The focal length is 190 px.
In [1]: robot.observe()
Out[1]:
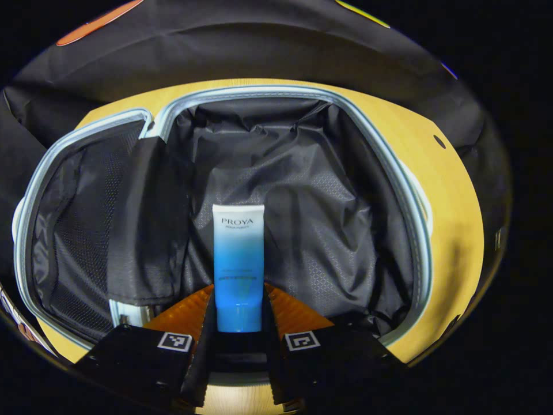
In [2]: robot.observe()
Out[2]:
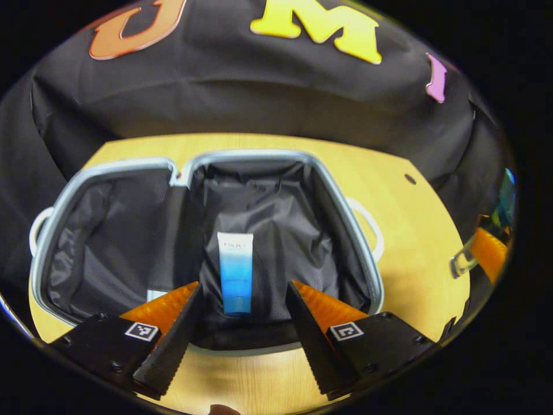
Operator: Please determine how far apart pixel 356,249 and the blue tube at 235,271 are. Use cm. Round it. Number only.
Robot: 15
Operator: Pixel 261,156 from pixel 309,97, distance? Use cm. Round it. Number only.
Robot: 27
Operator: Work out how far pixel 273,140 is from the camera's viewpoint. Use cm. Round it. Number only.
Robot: 47
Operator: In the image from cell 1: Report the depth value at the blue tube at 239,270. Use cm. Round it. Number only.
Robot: 13
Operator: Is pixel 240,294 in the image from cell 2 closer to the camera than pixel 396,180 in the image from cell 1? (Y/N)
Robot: N.
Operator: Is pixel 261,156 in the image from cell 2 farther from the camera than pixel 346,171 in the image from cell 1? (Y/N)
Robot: Y.
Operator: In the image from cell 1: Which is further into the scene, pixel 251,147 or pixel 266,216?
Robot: pixel 251,147
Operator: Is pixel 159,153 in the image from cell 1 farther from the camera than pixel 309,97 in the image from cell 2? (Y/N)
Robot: N.
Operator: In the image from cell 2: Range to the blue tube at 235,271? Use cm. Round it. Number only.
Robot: 20
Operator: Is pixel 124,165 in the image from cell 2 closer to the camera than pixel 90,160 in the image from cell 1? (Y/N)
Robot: N.
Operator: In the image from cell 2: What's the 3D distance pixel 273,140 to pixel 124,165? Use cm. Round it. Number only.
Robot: 37
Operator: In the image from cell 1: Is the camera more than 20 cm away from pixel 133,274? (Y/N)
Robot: N.
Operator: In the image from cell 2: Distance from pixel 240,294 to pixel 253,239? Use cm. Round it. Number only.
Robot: 9
